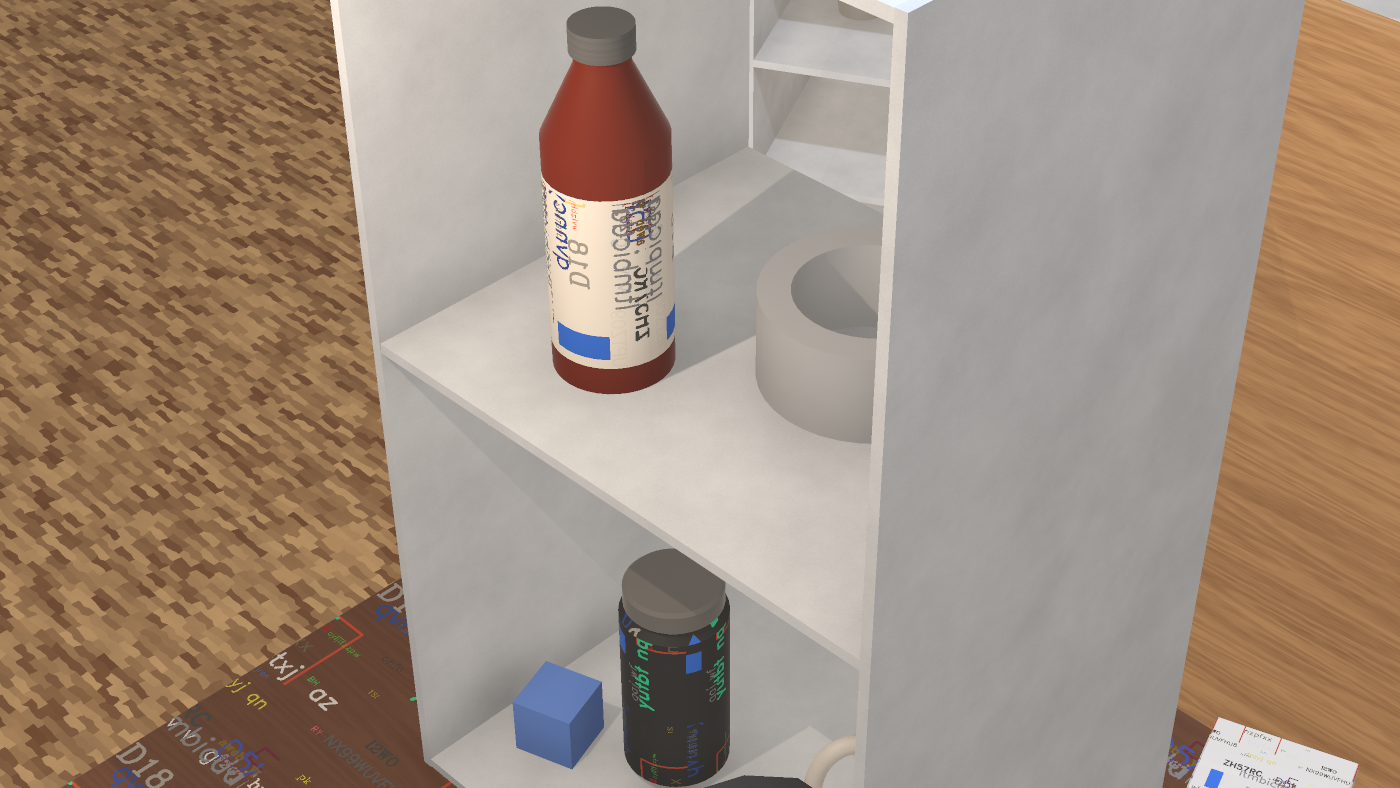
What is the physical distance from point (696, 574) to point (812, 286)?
0.199 meters

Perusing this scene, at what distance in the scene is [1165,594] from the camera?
106.5 centimetres

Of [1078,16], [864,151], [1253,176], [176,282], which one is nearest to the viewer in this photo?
[1078,16]

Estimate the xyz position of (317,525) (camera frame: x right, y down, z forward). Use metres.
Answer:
(-0.431, 0.148, 2.425)

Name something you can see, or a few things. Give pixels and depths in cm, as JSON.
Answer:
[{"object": "jar", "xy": [674, 669], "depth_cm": 114.7}]

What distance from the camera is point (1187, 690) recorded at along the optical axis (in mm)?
1652

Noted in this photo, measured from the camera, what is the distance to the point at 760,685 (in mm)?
1273

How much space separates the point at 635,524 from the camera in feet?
4.183

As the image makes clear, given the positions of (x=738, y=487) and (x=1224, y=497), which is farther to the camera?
(x=1224, y=497)

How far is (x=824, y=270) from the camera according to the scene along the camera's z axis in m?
1.030

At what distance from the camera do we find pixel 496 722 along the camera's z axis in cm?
125.1

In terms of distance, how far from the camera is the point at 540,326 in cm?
106.0

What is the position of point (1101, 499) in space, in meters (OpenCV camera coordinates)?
(0.179, 0.047, 0.961)

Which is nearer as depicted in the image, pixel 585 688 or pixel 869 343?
pixel 869 343

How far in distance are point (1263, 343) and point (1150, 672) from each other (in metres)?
0.417

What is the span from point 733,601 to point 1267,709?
49.3 centimetres

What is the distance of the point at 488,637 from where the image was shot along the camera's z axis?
3.996 feet

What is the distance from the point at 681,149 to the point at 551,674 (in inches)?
12.22
